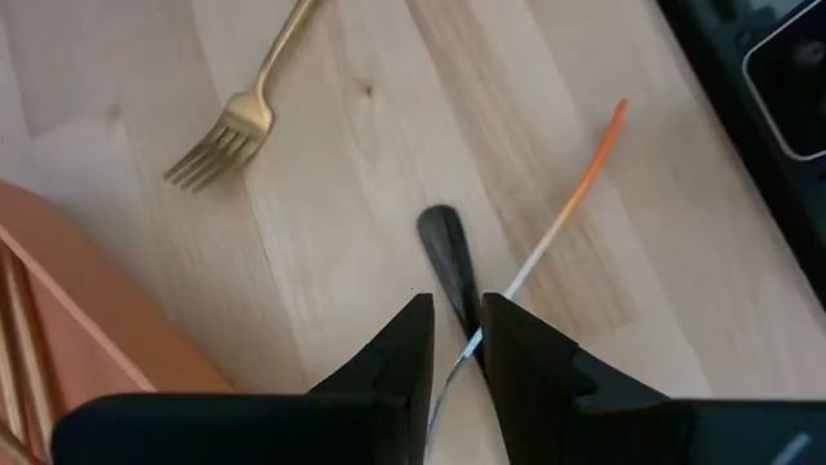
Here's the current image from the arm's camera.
In the real world, the longest dimension of the black handle at pixel <444, 252> is about two inches.
From the viewpoint of this photo, the black handle at pixel <444, 252> is six inches away.
Seen from the camera, the dark frame rail at pixel <731, 96> lies at a depth of six inches.
The segment joining the dark frame rail at pixel <731, 96> and the black handle at pixel <444, 252> has a length of five inches.
The estimated depth of the orange handle at pixel <567, 206> from the camera is six inches.
